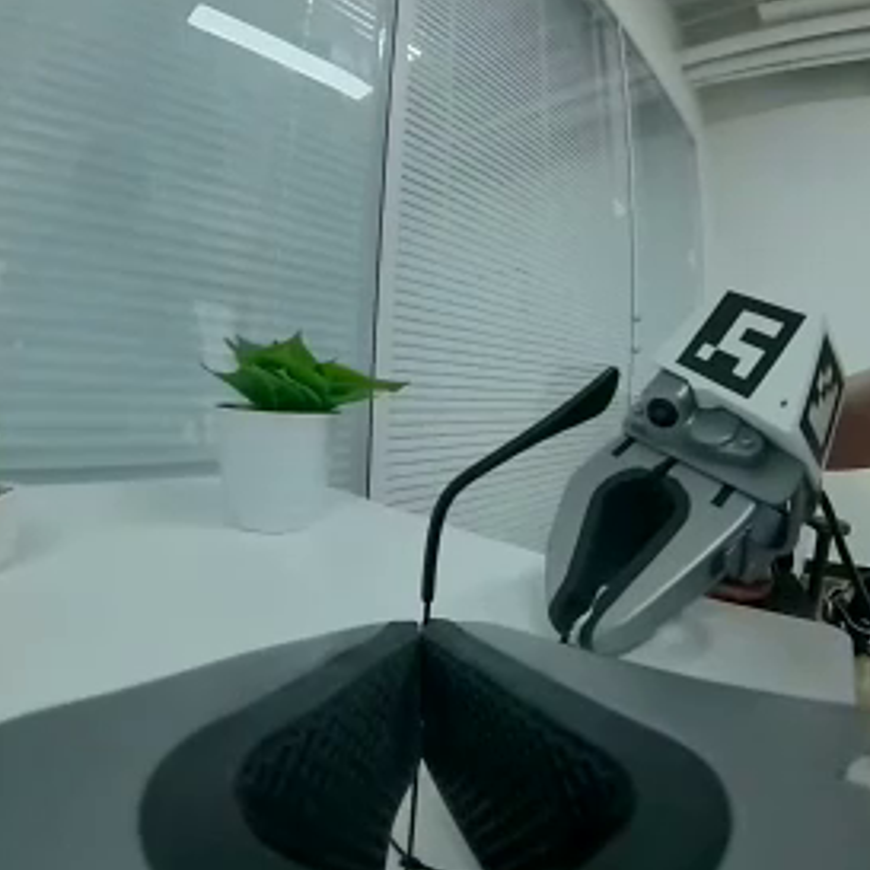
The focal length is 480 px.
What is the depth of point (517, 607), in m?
0.266
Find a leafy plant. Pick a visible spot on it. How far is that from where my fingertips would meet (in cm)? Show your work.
Where the fingertips would meet: pixel (457, 609), depth ≈ 11.0 cm
Leafy plant: pixel (288, 380), depth ≈ 34.5 cm
Ahead = object depth - fingertip depth = 34.5 - 11.0 = 23.5 cm
Right of the fingertips ≈ -10.8 cm
Down from the fingertips ≈ -5.9 cm
Distance = sqrt(ahead^2 + right^2 + down^2) = sqrt(23.5^2 + (-10.8)^2 + (-5.9)^2) = 26.5 cm
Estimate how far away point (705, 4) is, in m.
2.082
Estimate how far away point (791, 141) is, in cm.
208.2
